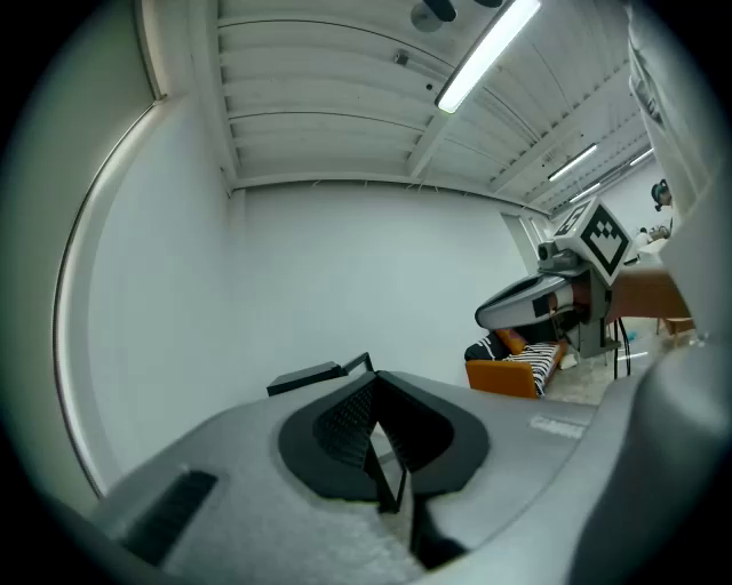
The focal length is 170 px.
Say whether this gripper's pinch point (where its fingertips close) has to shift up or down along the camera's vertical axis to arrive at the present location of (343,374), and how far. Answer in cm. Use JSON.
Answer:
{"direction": "down", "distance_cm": 37.1}

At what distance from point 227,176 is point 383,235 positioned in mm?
1569

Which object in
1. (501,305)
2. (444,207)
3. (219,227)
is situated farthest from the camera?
(444,207)

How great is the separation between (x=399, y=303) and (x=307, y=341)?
841mm

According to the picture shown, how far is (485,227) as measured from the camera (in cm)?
232.3

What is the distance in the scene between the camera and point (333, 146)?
4.547 feet

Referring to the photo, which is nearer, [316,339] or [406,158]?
[316,339]

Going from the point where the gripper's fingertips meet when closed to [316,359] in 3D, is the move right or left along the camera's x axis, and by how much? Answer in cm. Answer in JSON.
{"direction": "left", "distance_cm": 40.1}

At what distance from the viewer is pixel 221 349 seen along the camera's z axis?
0.803 meters

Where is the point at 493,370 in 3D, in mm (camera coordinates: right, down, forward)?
(1132, 739, 1294)

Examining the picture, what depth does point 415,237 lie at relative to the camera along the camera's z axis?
180.1cm

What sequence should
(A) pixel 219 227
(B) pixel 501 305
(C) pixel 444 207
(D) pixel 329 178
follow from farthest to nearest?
(C) pixel 444 207 > (D) pixel 329 178 > (A) pixel 219 227 > (B) pixel 501 305

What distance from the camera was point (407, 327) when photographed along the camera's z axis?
4.902 ft

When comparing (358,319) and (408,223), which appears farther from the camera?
(408,223)

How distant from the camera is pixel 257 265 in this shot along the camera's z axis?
1235 mm

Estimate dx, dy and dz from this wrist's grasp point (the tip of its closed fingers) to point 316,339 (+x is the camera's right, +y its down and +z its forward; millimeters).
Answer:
(-405, 321, 1126)

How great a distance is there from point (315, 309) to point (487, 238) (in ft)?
8.501

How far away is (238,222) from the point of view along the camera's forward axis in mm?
1218

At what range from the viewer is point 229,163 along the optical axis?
997 millimetres

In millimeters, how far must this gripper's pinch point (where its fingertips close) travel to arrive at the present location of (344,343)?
1252

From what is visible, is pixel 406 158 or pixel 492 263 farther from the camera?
pixel 492 263

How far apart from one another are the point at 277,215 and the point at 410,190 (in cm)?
160.8

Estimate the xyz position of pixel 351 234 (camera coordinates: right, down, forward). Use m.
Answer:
(-0.165, -0.519, 1.567)

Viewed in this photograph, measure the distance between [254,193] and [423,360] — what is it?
2.259 meters

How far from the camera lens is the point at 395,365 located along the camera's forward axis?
53.97 inches

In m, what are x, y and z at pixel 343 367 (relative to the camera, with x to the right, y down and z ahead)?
(-0.132, 0.399, 0.840)

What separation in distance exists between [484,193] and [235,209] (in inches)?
139.00
